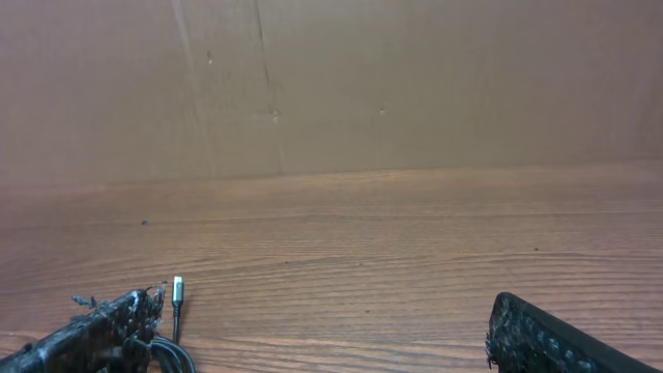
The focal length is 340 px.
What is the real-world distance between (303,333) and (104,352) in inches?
10.41

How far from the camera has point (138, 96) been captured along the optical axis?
2.044 ft

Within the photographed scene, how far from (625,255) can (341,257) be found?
0.313 m

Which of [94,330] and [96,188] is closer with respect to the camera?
[94,330]

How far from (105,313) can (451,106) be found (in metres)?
0.585

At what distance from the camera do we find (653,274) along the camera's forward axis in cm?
33.8

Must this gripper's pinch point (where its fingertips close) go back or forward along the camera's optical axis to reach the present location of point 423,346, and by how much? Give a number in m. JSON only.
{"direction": "forward", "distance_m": 0.193}

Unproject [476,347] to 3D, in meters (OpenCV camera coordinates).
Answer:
(0.125, 0.138, 0.283)

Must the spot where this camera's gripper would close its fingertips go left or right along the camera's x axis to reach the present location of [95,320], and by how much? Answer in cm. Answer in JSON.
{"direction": "left", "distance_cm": 4.9}

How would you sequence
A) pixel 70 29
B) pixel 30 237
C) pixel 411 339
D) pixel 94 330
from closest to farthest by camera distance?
pixel 94 330
pixel 411 339
pixel 30 237
pixel 70 29

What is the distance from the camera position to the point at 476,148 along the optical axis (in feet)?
1.959

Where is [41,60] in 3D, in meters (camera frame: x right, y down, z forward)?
(-0.527, -0.228, 0.612)

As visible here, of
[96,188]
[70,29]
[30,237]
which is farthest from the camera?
[96,188]

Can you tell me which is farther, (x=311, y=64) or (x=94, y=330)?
(x=311, y=64)

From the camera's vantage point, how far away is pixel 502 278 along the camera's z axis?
352 millimetres

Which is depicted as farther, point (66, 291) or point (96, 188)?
point (96, 188)

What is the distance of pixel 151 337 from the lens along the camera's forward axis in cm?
9.1

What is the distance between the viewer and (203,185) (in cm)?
64.6

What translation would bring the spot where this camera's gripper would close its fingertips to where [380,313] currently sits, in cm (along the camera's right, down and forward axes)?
(5.1, 9.0, 23.1)

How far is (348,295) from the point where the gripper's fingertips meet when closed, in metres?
0.270

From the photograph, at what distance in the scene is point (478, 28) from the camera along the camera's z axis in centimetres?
51.9

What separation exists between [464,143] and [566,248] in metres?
0.259

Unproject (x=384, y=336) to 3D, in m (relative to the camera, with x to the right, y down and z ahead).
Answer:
(0.051, 0.137, 0.302)

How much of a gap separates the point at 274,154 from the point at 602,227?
0.513 metres

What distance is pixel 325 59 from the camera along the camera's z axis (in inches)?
22.14

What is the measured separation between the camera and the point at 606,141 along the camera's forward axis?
1.866 ft

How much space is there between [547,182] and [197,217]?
560 mm
